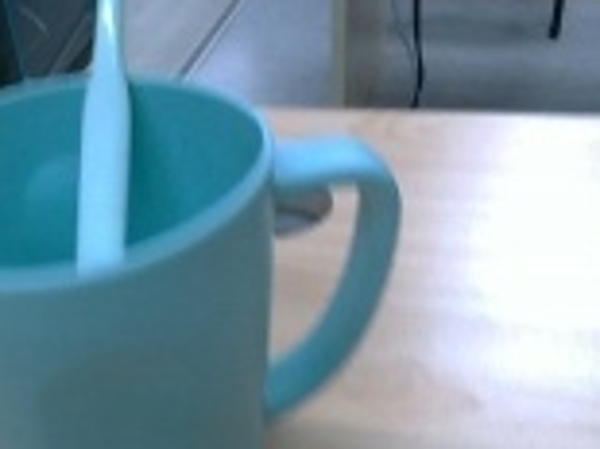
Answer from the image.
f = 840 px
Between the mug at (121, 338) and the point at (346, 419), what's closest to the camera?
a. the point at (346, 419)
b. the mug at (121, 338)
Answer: b
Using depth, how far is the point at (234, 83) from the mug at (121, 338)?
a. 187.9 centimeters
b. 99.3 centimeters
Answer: a
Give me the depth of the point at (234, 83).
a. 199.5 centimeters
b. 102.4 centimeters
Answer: a
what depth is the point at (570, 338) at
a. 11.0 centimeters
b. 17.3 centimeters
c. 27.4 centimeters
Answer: c
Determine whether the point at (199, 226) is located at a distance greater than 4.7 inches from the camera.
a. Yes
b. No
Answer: a
